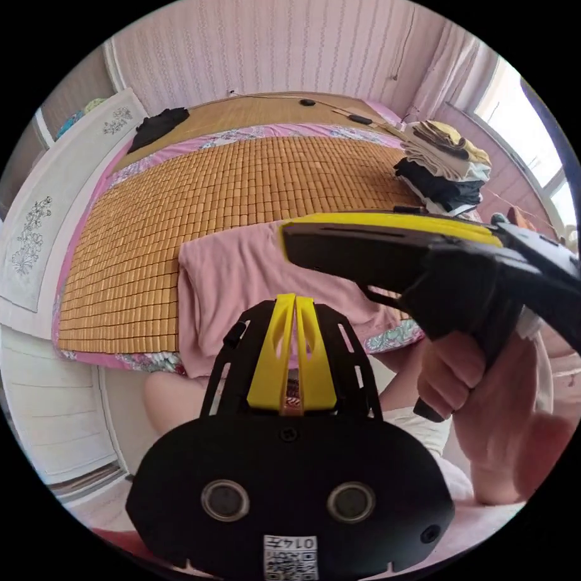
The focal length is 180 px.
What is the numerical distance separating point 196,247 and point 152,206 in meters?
0.378

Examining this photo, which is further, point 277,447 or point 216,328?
point 216,328

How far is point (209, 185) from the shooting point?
533 millimetres

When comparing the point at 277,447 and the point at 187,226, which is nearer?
the point at 277,447

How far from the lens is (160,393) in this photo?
30.7 centimetres

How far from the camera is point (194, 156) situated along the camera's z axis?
2.007 ft

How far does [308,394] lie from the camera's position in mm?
62

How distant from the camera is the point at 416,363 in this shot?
0.357 meters

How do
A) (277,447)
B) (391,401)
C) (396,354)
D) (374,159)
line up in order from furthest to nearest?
(374,159)
(396,354)
(391,401)
(277,447)

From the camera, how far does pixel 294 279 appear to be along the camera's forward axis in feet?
1.282

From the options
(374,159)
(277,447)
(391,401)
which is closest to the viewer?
(277,447)

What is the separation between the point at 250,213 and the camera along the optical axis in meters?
0.494

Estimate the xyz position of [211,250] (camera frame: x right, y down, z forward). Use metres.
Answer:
(-0.187, -0.094, 0.388)

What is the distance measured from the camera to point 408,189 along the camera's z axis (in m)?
0.554

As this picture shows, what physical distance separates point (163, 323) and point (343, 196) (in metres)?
0.643

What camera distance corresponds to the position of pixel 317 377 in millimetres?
69

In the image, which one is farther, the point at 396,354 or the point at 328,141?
the point at 328,141

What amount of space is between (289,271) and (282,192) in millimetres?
302

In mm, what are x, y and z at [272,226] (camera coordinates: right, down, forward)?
(-45, -157, 422)

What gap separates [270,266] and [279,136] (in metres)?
0.721

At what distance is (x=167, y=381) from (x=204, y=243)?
0.347 metres

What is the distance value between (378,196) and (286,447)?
0.693 m

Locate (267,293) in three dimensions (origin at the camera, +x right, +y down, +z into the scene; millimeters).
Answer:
(-50, 5, 382)
